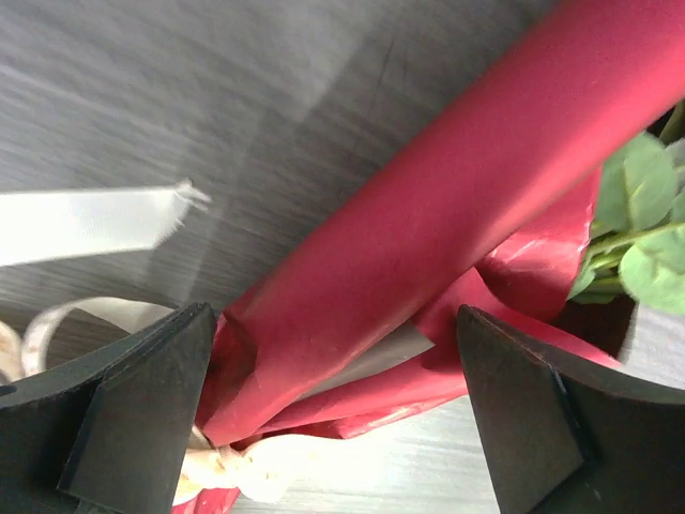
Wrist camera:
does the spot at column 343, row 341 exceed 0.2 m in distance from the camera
no
